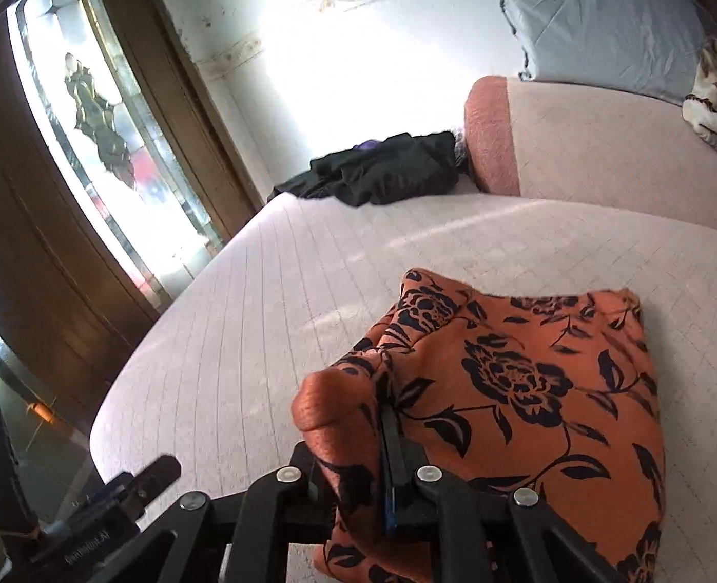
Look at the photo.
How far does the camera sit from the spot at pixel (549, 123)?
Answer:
Somewhere near 17.2 inches.
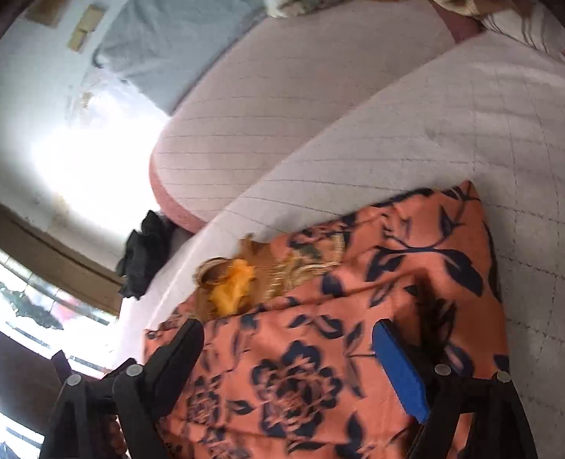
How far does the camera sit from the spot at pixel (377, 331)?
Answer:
Somewhere near 4.1 inches.
